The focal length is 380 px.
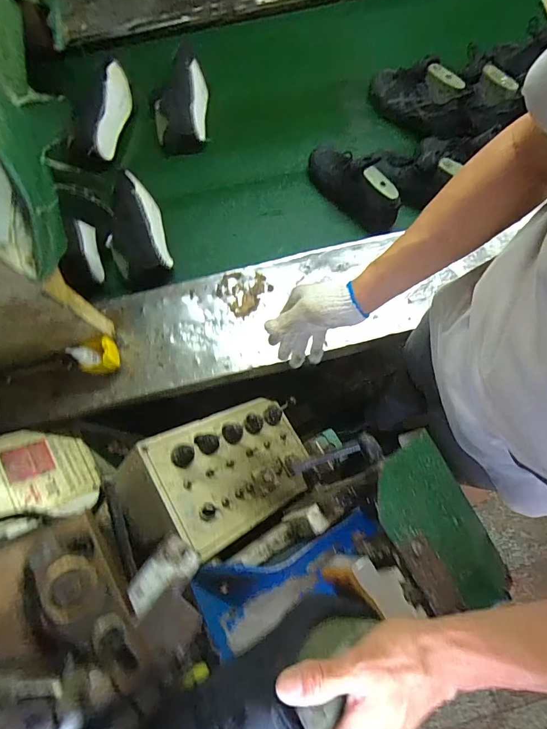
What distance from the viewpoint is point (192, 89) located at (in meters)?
0.975

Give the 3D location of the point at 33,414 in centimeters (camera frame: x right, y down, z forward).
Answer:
(-50.5, 10.6, 81.7)

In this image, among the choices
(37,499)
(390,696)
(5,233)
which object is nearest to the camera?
(390,696)

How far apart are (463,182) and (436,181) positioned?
54.7cm

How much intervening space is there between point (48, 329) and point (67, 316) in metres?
0.058

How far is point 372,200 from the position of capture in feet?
2.842

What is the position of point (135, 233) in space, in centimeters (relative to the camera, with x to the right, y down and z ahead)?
(-31.1, -29.4, 88.4)

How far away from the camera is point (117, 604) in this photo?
0.985ft

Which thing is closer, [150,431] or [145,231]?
[145,231]

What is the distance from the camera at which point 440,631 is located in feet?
0.953

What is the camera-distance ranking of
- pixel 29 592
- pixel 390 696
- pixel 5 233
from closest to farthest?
1. pixel 390 696
2. pixel 29 592
3. pixel 5 233

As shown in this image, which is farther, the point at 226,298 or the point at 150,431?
the point at 150,431

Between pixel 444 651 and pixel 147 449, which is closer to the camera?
pixel 444 651

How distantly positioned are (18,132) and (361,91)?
110.6cm

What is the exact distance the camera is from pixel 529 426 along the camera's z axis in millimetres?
325

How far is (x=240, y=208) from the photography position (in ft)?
3.144

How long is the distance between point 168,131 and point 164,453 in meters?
0.814

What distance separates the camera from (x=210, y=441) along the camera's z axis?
696 millimetres

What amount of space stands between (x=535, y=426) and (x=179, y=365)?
25.14 inches

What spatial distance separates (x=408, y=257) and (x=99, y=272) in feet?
2.276

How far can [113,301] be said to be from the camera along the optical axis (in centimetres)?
83.8

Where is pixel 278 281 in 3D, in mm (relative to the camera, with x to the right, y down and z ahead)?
(13, -181, 849)

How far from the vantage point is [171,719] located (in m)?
0.301
